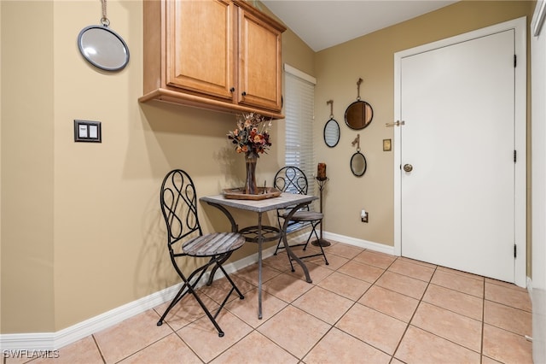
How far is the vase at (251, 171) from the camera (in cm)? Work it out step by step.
Opposite edges: (251, 153), (250, 194)
True size ≈ 34.6 cm
Apparent size = √((251 - 250)² + (194 - 153)²) = 41 px
Focal length ≈ 240 px
Distance = focal length · true size / apparent size = 240 · 34.6 / 41 = 202.5 cm
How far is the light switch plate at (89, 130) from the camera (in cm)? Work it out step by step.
Opposite edges: (73, 131), (101, 131)
True size ≈ 17.0 cm
Apparent size = 101 - 73 = 28 px
Distance = focal length · true size / apparent size = 240 · 17.0 / 28 = 145.7 cm
